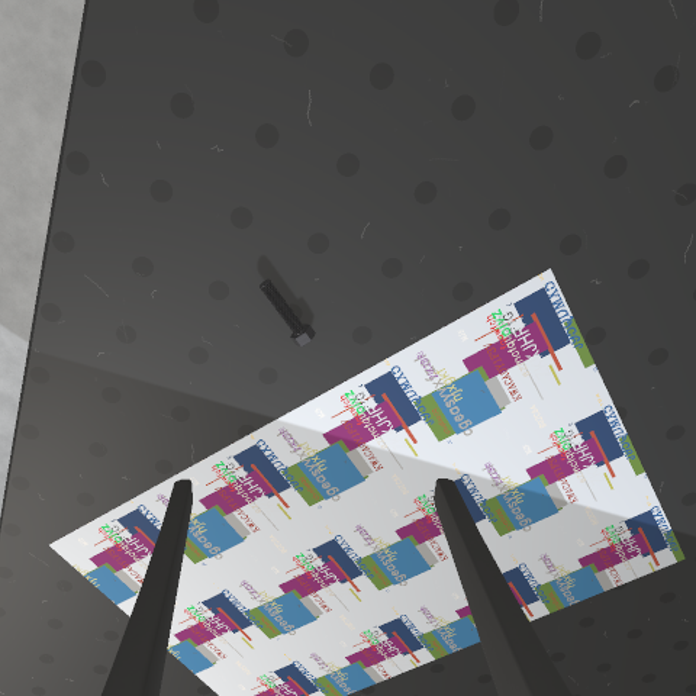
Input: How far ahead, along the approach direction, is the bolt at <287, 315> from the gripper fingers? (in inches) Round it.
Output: Approx. 5 inches.
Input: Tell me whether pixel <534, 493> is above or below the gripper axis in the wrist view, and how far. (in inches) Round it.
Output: 4 inches down.
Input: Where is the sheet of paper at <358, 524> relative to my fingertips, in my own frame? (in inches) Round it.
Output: 1 inch right, 5 inches down and 5 inches forward.
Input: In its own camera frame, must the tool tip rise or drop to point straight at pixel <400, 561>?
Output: Down.
